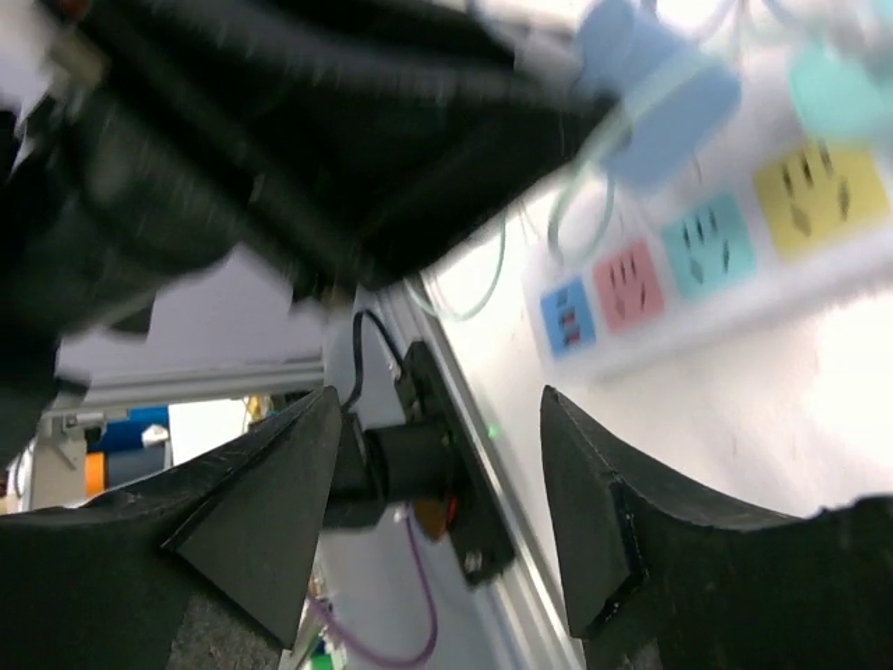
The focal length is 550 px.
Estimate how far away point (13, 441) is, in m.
0.201
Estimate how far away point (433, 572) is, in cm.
48.6
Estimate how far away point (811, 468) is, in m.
0.205
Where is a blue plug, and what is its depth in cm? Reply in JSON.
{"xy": [624, 42], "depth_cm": 13.3}
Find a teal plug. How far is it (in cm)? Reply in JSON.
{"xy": [842, 94], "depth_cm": 12.6}
